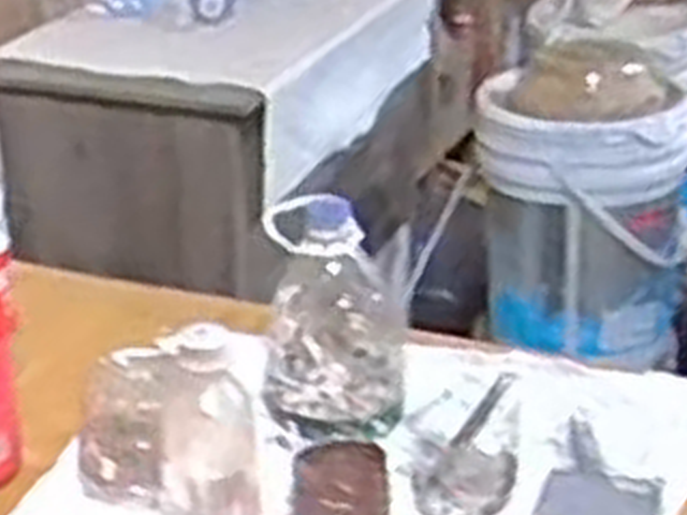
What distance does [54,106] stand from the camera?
6.077 feet

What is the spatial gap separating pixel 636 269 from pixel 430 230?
1.511 ft

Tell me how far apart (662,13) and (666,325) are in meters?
0.438

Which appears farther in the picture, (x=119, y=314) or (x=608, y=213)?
(x=608, y=213)

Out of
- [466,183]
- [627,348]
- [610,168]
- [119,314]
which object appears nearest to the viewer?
[119,314]

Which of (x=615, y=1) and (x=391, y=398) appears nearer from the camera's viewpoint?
(x=391, y=398)

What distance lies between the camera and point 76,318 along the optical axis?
131.4 centimetres

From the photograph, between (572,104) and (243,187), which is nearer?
(243,187)

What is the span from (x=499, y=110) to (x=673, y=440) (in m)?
0.955

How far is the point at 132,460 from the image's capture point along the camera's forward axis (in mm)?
957

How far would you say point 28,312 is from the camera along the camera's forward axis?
52.03 inches

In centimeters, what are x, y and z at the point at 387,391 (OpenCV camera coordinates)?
(3.1, 9.5, 103.7)

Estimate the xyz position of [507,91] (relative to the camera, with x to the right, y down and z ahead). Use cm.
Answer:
(22.3, -22.6, 201.5)

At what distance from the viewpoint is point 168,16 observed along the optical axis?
6.761ft

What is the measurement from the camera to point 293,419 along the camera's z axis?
3.433ft

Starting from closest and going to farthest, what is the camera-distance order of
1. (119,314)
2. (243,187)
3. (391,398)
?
(391,398)
(119,314)
(243,187)

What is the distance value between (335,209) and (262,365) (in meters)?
0.122

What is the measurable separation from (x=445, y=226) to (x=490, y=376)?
1.341m

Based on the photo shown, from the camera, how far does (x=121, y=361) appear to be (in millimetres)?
1014

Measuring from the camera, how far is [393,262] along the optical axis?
236.0 cm

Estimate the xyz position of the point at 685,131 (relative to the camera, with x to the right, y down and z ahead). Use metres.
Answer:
(0.430, -0.158, 1.863)

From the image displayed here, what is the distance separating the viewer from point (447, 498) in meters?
0.952

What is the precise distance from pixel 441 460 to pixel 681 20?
1342 millimetres
